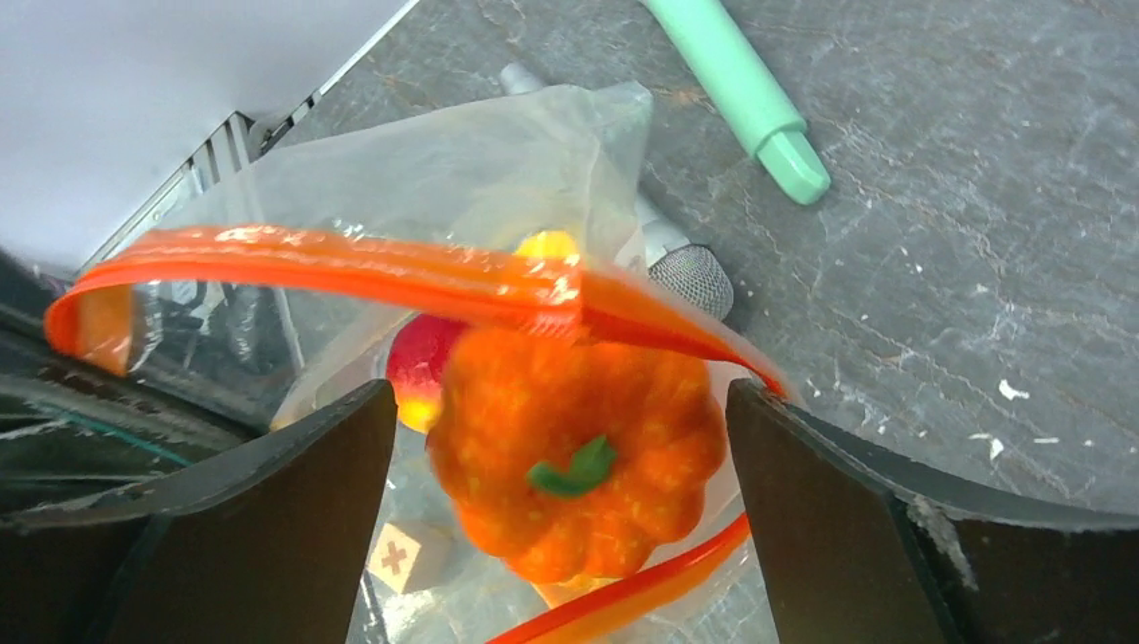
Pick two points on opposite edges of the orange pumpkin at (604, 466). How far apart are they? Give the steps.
True span ≈ 6.7 cm
Edges: (427, 445), (706, 479)
Span in pixels = √((706 - 427)² + (479 - 445)²) = 281 px
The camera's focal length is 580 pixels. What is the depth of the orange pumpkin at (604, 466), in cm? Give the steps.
Depth = focal length · true span / span in pixels = 580 · 6.7 / 281 = 13.8 cm
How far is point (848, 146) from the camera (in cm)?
30.0
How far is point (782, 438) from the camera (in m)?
0.110
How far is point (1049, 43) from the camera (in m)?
0.270
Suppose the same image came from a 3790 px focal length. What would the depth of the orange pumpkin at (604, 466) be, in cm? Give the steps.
Depth = focal length · true span / span in pixels = 3790 · 6.7 / 281 = 90.4 cm
